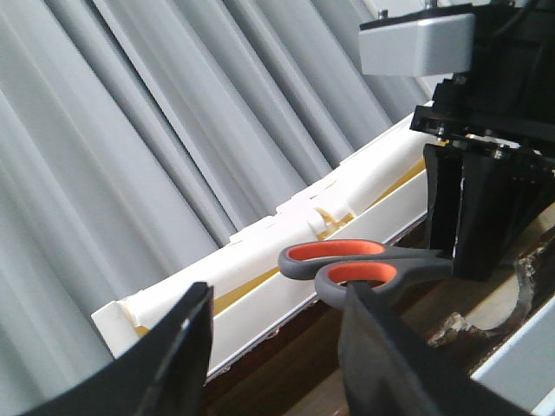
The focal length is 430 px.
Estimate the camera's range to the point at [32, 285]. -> Roughly 70.9 cm.
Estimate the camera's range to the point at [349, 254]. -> Roughly 24.8 cm.
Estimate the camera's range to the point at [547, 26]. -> Roughly 20.1 cm.
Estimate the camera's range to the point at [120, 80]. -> Roughly 81.8 cm.
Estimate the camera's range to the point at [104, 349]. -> Roughly 73.8 cm.
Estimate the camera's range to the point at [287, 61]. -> Roughly 92.8 cm.
